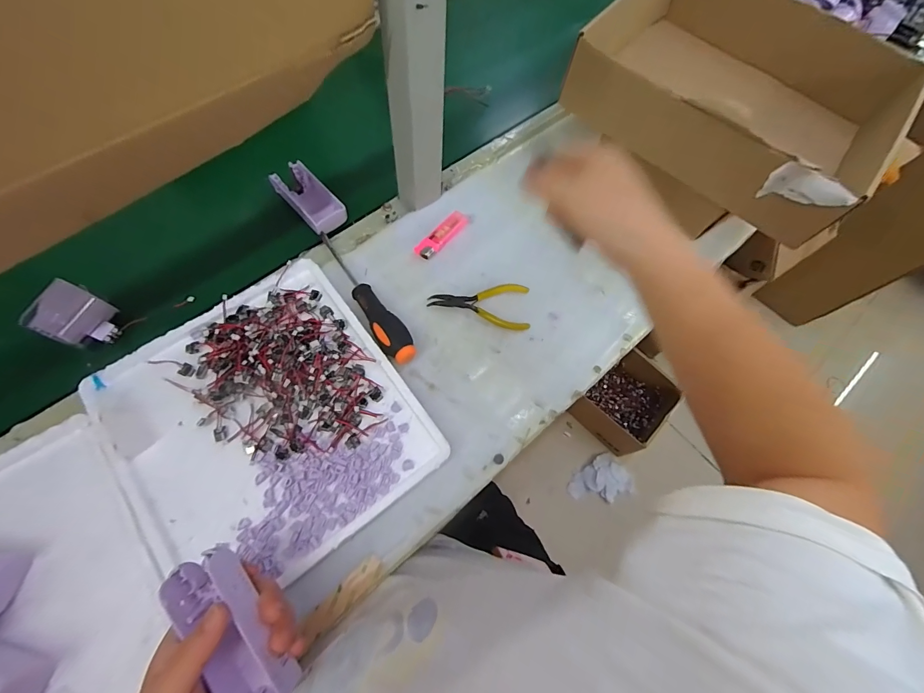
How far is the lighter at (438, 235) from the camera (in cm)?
49.2
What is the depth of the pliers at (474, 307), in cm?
46.3
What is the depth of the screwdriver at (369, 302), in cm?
44.8
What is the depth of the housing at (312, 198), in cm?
50.2
